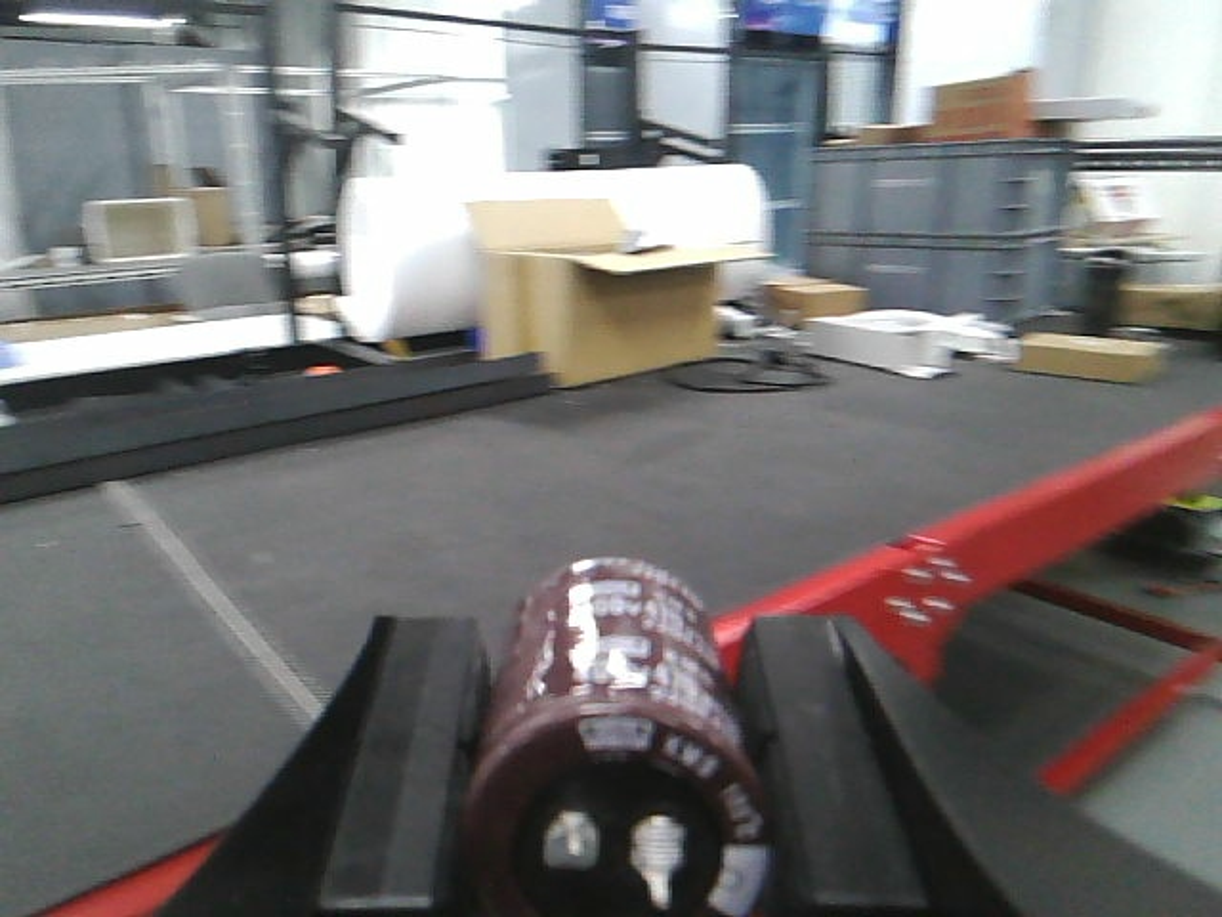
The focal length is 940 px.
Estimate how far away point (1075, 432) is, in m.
1.453
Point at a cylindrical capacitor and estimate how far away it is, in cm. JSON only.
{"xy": [615, 688], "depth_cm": 9.9}
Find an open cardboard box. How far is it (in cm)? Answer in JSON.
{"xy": [592, 297], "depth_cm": 169.1}
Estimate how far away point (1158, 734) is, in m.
2.653
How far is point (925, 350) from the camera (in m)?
1.845
